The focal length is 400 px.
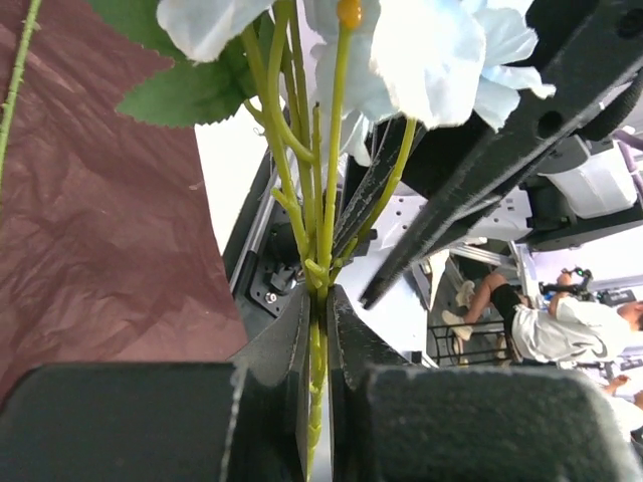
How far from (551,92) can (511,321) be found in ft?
10.592

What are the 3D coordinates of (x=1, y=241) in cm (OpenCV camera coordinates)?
(-24.0, -0.4, 29.0)

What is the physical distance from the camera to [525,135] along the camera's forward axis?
131mm

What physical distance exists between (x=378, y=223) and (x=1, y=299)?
0.360m

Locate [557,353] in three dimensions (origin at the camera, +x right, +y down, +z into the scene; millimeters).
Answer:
(1622, 743, 2717)

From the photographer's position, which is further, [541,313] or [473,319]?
[473,319]

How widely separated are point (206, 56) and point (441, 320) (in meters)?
3.436

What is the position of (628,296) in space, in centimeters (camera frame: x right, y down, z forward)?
(247.7, 40.3, 317.0)

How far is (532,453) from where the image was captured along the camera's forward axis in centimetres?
2.9

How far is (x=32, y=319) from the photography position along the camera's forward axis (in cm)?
29.5

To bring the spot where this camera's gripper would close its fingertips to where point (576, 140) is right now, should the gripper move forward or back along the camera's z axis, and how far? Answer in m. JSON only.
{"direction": "forward", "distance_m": 0.095}

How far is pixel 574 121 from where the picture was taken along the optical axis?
0.127m

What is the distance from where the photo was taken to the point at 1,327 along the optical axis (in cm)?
27.9

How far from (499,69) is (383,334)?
702mm

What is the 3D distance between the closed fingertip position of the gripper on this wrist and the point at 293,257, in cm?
38.5

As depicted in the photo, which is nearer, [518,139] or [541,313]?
[518,139]

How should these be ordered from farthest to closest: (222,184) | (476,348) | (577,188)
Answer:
(476,348) → (222,184) → (577,188)

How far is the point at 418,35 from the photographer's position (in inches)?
3.43

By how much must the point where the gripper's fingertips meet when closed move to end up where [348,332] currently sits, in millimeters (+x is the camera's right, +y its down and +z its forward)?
(7, 3, -54)

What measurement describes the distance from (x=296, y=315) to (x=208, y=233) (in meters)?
0.377

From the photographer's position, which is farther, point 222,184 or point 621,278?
point 621,278

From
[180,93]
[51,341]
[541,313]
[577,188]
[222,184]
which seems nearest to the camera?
[180,93]

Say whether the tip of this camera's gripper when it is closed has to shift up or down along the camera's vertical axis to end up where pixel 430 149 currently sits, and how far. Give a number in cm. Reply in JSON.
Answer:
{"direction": "up", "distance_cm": 6.0}

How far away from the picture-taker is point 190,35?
8.1cm

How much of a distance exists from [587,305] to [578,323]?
0.475 ft

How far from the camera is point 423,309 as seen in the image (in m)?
1.013

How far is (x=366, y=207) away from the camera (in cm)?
14.3
